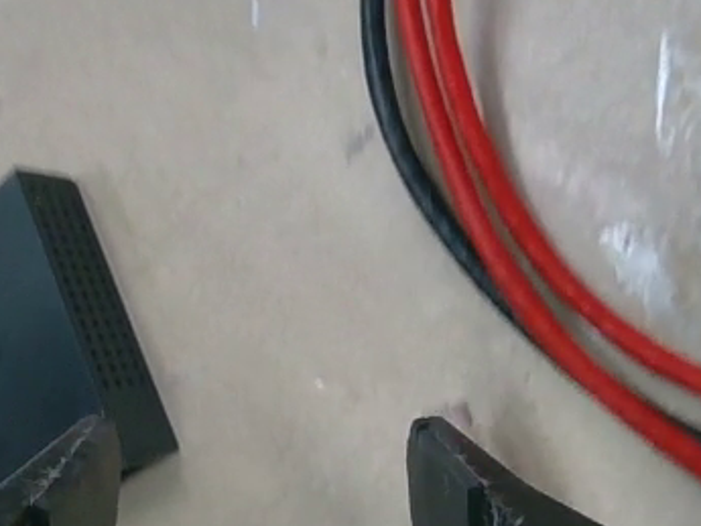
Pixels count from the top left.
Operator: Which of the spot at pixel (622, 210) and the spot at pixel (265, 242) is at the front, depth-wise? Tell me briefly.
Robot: The spot at pixel (622, 210) is closer to the camera.
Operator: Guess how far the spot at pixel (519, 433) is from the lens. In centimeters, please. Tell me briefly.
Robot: That's 20.6 cm.
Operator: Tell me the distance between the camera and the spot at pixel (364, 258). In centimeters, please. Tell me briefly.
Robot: Around 23.0 cm.
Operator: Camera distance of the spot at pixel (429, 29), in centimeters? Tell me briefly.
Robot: The camera is 21.8 cm from the spot at pixel (429, 29).
